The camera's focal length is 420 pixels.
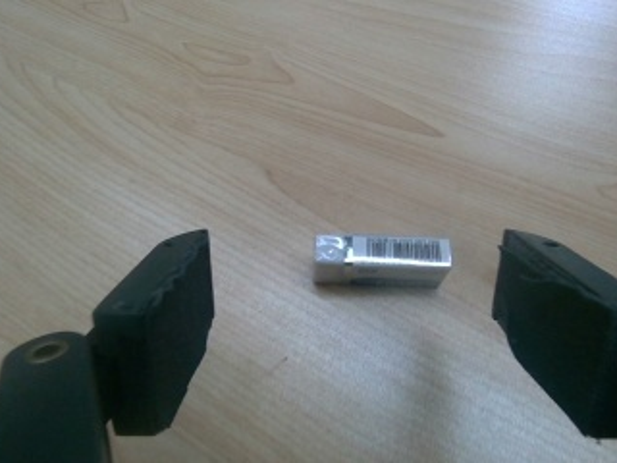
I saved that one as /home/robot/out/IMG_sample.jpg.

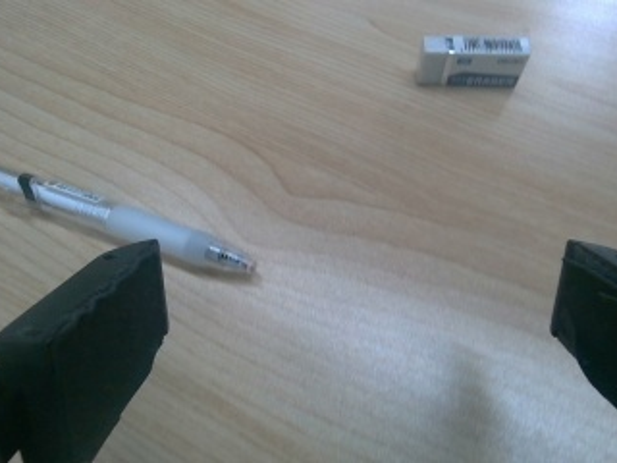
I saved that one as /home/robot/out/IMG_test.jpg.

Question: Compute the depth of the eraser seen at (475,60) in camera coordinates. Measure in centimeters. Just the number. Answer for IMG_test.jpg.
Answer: 17.3

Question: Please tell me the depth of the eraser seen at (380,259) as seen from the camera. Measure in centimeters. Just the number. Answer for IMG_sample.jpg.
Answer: 13.1

